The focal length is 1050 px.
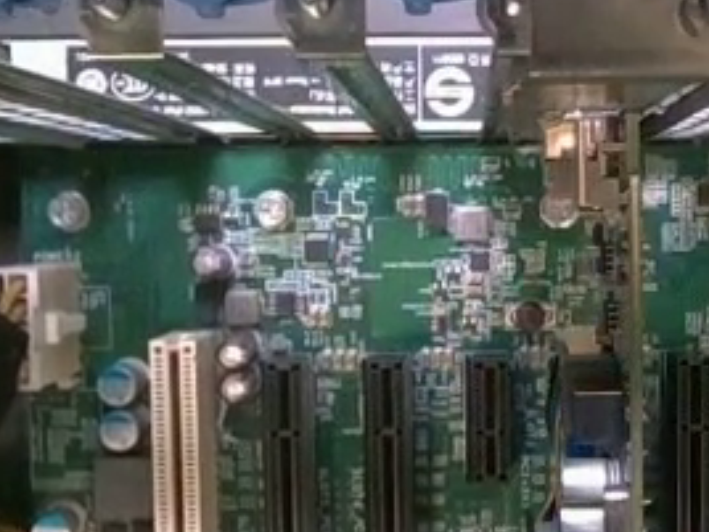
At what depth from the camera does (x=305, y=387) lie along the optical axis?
0.211 metres

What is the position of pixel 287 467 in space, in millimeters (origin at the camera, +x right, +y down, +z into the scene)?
(-13, 40, 212)

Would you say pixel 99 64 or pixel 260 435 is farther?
pixel 260 435

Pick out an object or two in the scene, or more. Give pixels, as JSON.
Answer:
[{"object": "gpu", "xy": [588, 430]}]

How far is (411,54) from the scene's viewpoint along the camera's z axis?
0.376 ft

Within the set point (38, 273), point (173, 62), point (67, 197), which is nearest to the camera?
point (173, 62)

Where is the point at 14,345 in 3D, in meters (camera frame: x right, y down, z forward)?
(-0.055, 0.013, 0.179)

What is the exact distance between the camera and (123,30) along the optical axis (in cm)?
10.9

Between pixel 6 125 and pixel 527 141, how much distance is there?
0.097 meters

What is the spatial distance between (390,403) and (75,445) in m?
0.067

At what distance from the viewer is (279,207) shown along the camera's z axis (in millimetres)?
217

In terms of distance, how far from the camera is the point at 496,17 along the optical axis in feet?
0.341

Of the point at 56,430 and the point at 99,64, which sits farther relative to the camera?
the point at 56,430

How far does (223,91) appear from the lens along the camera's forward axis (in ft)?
0.467

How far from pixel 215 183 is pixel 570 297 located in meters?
0.076

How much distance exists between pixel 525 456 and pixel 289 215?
0.070 meters

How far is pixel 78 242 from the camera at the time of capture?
0.223 metres

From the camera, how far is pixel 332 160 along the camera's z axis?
0.217 meters
